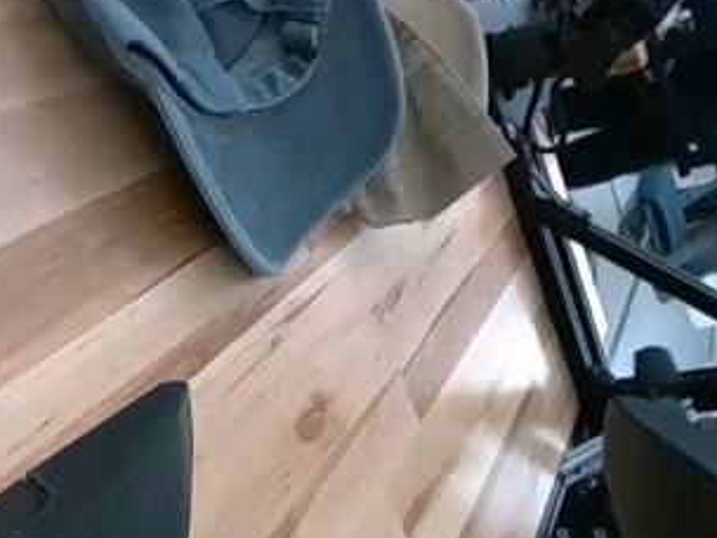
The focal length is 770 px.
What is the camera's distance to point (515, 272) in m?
0.715

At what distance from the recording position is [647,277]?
0.725 metres

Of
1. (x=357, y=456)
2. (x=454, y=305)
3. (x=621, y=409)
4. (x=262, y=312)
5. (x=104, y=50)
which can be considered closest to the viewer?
(x=621, y=409)

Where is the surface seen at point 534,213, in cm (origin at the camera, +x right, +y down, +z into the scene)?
(17.1, -5.3, 74.3)

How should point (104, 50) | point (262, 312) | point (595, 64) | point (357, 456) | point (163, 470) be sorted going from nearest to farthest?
point (163, 470), point (104, 50), point (262, 312), point (357, 456), point (595, 64)

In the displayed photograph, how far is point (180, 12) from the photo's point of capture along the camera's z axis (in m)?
0.358

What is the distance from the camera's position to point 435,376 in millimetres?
538

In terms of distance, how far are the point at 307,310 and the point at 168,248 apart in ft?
0.341

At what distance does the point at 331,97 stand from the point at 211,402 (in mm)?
179

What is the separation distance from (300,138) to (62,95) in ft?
0.452

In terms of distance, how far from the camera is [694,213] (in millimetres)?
3710

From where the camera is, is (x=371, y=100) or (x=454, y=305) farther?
(x=454, y=305)

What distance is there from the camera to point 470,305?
0.614 meters

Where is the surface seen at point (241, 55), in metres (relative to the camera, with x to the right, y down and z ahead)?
(-0.061, -0.111, 0.404)

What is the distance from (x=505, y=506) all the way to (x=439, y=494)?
0.114 metres

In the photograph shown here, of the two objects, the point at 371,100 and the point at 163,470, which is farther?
the point at 371,100

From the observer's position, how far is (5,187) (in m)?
0.280

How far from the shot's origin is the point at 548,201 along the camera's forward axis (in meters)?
0.734

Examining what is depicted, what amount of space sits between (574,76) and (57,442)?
55.1 centimetres

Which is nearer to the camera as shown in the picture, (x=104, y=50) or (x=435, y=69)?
(x=104, y=50)

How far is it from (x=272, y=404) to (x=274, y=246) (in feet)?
0.262

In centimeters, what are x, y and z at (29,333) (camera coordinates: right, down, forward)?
(-11.8, 2.4, 27.6)

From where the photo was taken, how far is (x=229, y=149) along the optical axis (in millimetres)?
375
